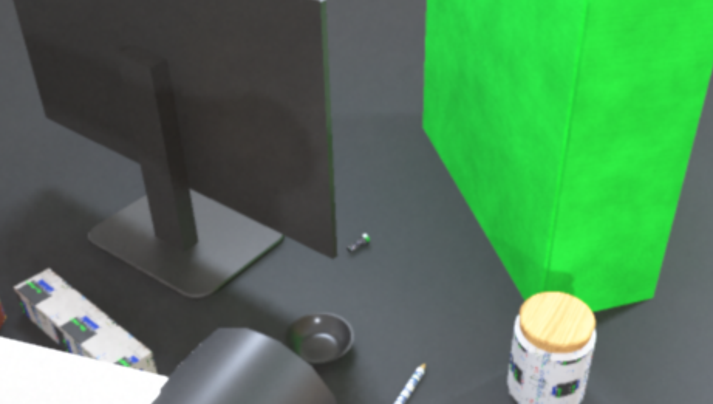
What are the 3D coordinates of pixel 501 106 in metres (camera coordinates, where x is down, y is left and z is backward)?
(-0.119, -0.180, -1.011)

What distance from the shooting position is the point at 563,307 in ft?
2.86

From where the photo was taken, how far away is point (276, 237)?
3.748 ft

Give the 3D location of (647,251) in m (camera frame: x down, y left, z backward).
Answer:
(0.061, -0.355, -0.983)

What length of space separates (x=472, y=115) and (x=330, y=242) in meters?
0.30

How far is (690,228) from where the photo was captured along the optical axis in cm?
114.9

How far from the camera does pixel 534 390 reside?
0.88 metres

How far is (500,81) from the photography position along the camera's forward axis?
1.00 meters

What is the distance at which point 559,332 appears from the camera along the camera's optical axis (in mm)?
843

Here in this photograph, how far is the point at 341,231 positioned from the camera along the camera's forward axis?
1165mm

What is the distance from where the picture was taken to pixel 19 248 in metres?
1.16

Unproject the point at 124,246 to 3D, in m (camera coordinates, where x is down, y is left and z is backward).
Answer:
(0.058, 0.299, -1.136)

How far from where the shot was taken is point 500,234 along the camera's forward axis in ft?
3.59
